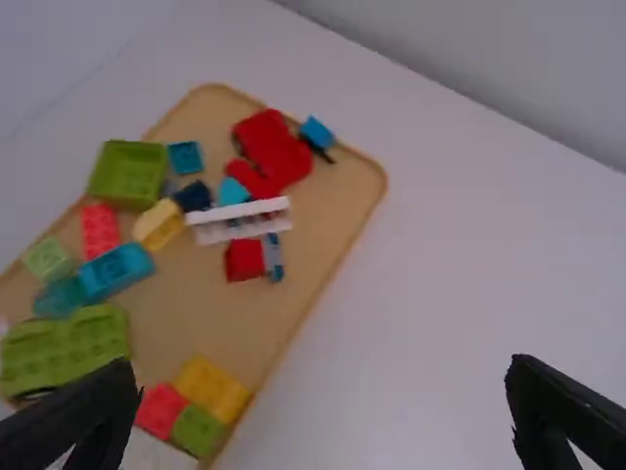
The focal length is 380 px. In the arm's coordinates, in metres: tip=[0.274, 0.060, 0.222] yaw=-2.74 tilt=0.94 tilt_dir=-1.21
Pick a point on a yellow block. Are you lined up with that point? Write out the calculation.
Yellow block: pixel (202, 384)
Spot straight below the gripper: (305, 419)
Offset right in the image ≈ -0.086 m
Offset up in the image ≈ 0.026 m
Image right, in the arm's axes = (cos(yaw), sin(yaw)) = (cos(-2.74), sin(-2.74)) = (-0.920, -0.391)
Image up, in the arm's axes = (-sin(yaw), cos(yaw)) = (0.391, -0.920)
Move = offset right * image right + offset up * image up = -0.086 * (-0.920, -0.391) + 0.026 * (0.391, -0.920) = (0.089, 0.010) m
Target = tip + move = (0.274, 0.060) + (0.089, 0.010) = (0.363, 0.070) m
Length of the move = sqrt(0.089^2 + 0.010^2) = 0.090 m
Lined up (within 0.02 m)? 0.090 >= 0.02, so no
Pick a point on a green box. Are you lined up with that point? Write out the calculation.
Green box: pixel (127, 178)
Spot straight below the gripper: (305, 419)
Offset right in the image ≈ -0.179 m
Offset up in the image ≈ 0.212 m
Image right, in the arm's axes = (cos(yaw), sin(yaw)) = (cos(-2.74), sin(-2.74)) = (-0.920, -0.391)
Image up, in the arm's axes = (-sin(yaw), cos(yaw)) = (0.391, -0.920)
Move = offset right * image right + offset up * image up = -0.179 * (-0.920, -0.391) + 0.212 * (0.391, -0.920) = (0.248, -0.125) m
Target = tip + move = (0.274, 0.060) + (0.248, -0.125) = (0.522, -0.065) m
Length of the move = sqrt(0.248^2 + (-0.125)^2) = 0.278 m
Lined up (within 0.02 m)? 0.278 >= 0.02, so no
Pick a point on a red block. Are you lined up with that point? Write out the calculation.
Red block: pixel (161, 405)
Spot straight below the gripper: (305, 419)
Offset right in the image ≈ -0.116 m
Offset up in the image ≈ 0.009 m
Image right, in the arm's axes = (cos(yaw), sin(yaw)) = (cos(-2.74), sin(-2.74)) = (-0.920, -0.391)
Image up, in the arm's axes = (-sin(yaw), cos(yaw)) = (0.391, -0.920)
Move = offset right * image right + offset up * image up = -0.116 * (-0.920, -0.391) + 0.009 * (0.391, -0.920) = (0.110, 0.037) m
Target = tip + move = (0.274, 0.060) + (0.110, 0.037) = (0.384, 0.097) m
Length of the move = sqrt(0.110^2 + 0.037^2) = 0.116 m
Lined up (within 0.02 m)? 0.116 >= 0.02, so no
